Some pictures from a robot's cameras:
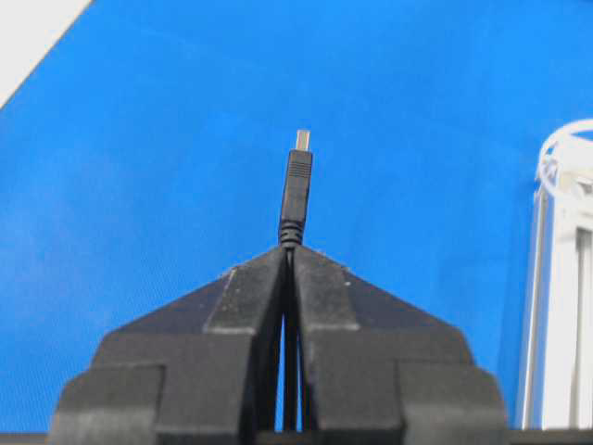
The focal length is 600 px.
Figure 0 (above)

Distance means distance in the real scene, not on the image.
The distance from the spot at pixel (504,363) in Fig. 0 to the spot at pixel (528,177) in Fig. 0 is 12cm.
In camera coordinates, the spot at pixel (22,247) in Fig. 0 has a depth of 28cm.
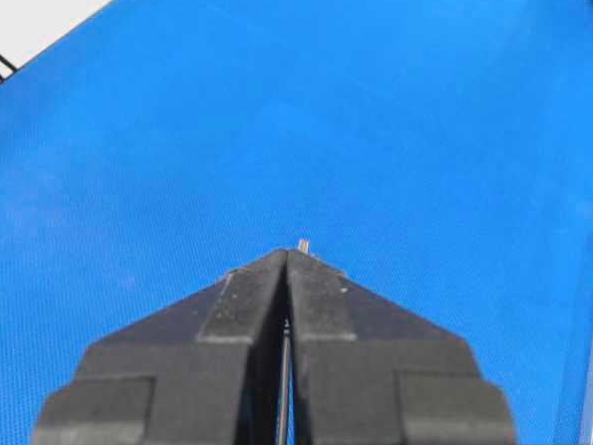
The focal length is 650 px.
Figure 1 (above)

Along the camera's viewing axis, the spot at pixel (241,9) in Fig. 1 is 40cm out.
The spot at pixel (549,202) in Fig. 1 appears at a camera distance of 35cm.
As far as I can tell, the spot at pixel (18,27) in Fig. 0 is 37cm from the camera.
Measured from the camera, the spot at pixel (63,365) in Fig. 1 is 23cm away.
